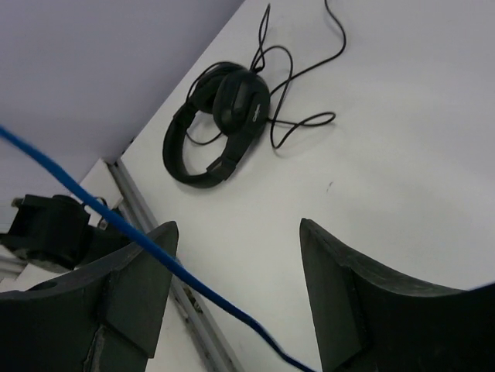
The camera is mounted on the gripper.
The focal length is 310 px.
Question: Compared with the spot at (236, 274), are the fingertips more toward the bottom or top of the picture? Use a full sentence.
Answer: The fingertips are nearer the top of the picture than the spot at (236, 274).

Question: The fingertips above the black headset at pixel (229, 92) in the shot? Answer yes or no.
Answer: No.

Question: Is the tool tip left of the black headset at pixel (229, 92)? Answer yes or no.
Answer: no

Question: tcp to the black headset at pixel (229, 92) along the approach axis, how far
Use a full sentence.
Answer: Projected onto the approach axis, the distance from the fingertips to the black headset at pixel (229, 92) comes to 9.5 inches.

